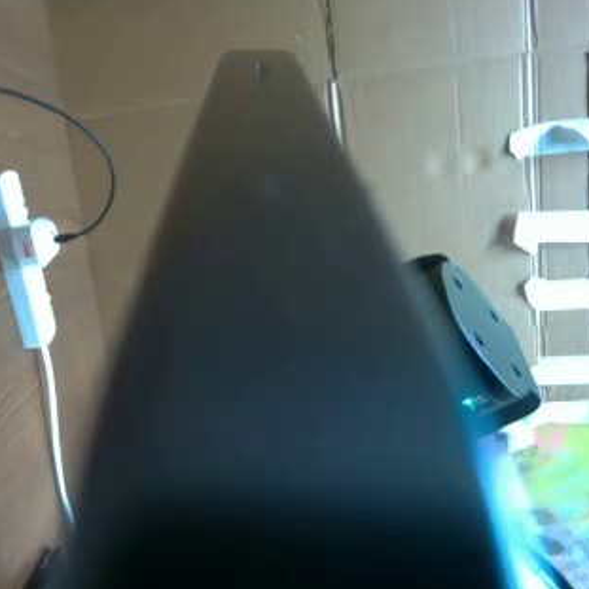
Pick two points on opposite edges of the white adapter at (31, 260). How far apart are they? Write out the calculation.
Real size ≈ 20.4 cm
Edge pixels: (6, 170), (53, 336)
Size in the image = √((53 - 6)² + (336 - 170)²) = 173 px
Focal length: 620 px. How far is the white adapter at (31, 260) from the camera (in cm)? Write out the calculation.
Depth = focal length · real size / size in the image = 620 · 20.4 / 173 = 73.1 cm
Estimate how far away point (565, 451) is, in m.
1.09
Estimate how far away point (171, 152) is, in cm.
101.8
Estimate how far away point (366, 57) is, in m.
0.97
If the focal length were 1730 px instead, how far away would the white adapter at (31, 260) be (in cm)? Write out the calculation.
Depth = focal length · real size / size in the image = 1730 · 20.4 / 173 = 204.0 cm
